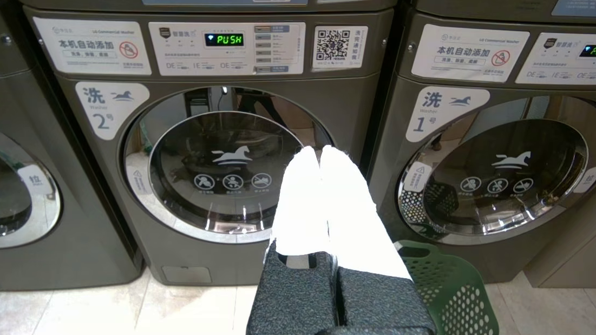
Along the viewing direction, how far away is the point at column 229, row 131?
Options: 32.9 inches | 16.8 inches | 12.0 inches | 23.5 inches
32.9 inches
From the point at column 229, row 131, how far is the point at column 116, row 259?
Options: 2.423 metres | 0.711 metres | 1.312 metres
0.711 metres
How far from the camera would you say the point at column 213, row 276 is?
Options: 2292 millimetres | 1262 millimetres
1262 millimetres
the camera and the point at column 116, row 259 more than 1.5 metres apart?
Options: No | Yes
No
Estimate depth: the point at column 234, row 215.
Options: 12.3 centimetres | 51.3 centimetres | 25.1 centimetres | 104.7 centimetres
104.7 centimetres
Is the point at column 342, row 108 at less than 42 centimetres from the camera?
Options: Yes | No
No
